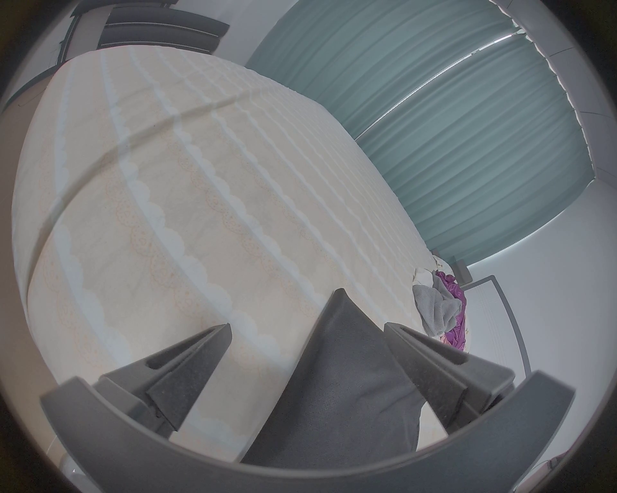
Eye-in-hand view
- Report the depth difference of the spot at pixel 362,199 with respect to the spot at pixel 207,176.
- 0.302 m
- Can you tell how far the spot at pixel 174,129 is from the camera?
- 0.141 m
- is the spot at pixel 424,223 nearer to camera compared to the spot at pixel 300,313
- No
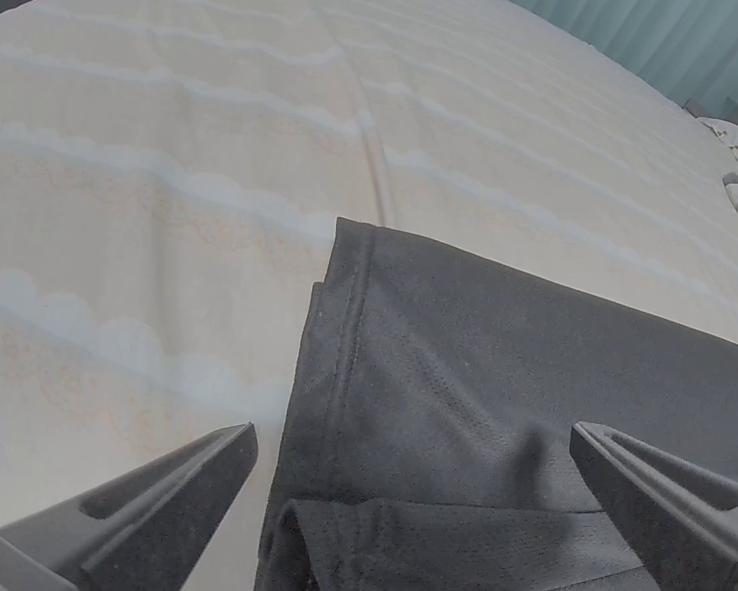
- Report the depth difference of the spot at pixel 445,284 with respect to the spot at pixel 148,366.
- 0.038 m
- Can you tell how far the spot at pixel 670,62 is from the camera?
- 0.953 m
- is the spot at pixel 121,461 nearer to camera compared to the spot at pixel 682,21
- Yes
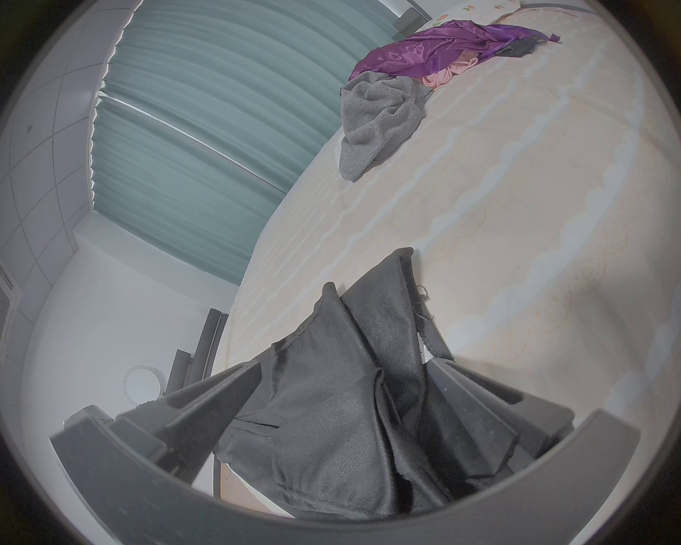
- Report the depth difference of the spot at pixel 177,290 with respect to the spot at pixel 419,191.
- 1.658 m
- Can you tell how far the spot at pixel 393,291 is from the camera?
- 0.124 m
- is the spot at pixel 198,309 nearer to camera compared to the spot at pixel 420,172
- No
